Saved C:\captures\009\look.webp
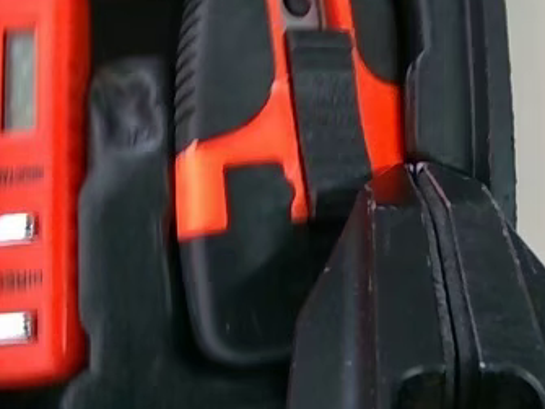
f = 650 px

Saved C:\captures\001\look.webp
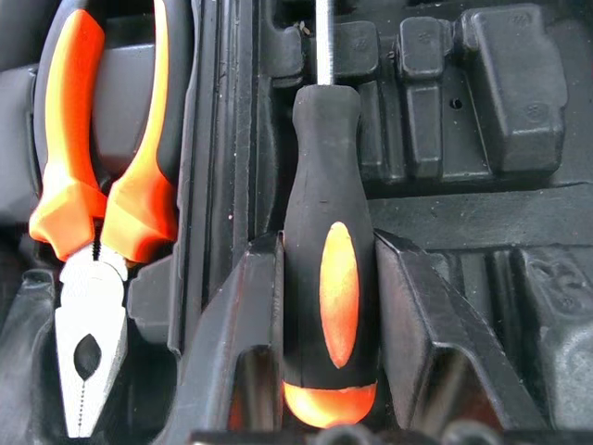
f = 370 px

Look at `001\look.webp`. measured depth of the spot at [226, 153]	4 in
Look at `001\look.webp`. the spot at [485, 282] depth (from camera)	4 in
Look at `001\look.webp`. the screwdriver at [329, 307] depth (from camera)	3 in
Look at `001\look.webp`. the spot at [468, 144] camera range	4 in
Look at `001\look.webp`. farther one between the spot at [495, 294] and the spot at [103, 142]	the spot at [103, 142]
